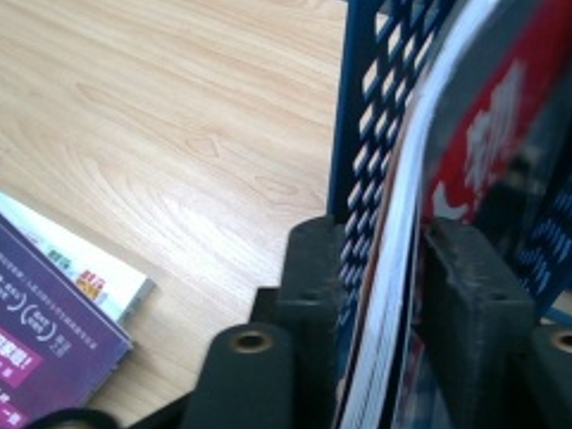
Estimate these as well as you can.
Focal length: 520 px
point (x=220, y=318) distance from viewpoint (metres): 0.36
point (x=206, y=65) depth value (metres): 0.46
point (x=287, y=3) behind point (x=554, y=315) (depth) (metres): 0.15
spatial distance point (x=220, y=318) to point (x=287, y=3) (metres): 0.29
point (x=229, y=146) distance to camera (metres): 0.42
point (x=194, y=311) z-depth (metres): 0.37
